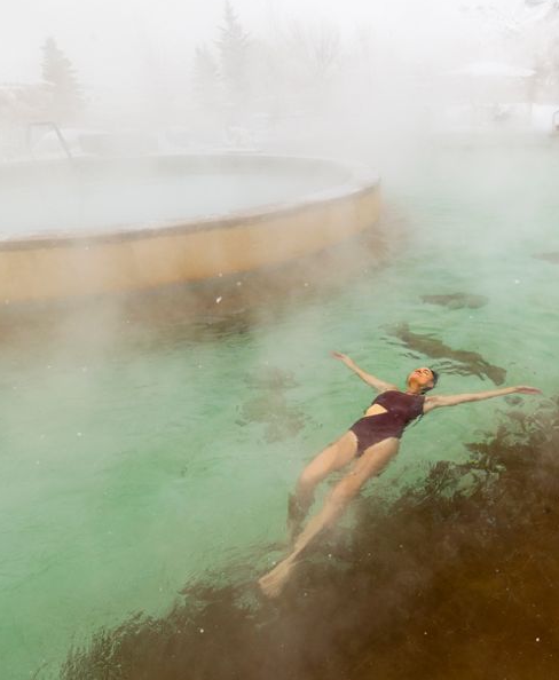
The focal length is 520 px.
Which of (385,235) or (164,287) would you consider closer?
(164,287)

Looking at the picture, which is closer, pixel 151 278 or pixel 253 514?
pixel 253 514

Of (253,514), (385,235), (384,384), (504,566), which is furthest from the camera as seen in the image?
(385,235)

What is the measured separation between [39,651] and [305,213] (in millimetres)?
5479

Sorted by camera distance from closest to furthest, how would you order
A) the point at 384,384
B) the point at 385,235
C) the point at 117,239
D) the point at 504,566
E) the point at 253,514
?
1. the point at 504,566
2. the point at 253,514
3. the point at 384,384
4. the point at 117,239
5. the point at 385,235

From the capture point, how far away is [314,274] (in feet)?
23.4

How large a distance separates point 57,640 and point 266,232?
4.96 m

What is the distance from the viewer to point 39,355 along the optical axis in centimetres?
563

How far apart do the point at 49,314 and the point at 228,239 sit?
2269 mm

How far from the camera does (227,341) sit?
575 centimetres

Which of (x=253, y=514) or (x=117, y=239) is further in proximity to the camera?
(x=117, y=239)

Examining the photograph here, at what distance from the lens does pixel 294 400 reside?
15.4ft

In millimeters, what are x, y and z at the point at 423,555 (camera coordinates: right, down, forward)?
(794, 1185, 2875)

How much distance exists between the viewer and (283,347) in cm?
560

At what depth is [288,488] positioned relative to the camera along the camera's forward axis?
144 inches

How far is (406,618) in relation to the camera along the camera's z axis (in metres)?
2.54

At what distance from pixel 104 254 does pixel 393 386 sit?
366 cm

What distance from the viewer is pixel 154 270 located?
20.8 feet

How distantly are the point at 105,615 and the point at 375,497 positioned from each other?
1.68 metres

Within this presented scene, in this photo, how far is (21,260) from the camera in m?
5.97

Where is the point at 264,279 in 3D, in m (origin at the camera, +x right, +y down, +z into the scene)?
(-0.20, -0.80, 6.84)

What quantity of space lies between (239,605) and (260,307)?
404 centimetres

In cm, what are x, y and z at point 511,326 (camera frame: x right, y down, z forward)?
(259, -15, 567)
